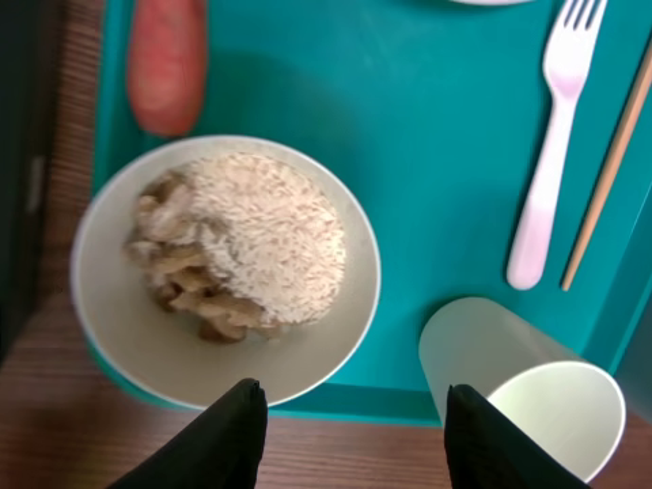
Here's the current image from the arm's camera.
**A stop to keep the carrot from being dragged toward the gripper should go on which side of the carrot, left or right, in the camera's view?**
right

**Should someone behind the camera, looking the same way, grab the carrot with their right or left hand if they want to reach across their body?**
right

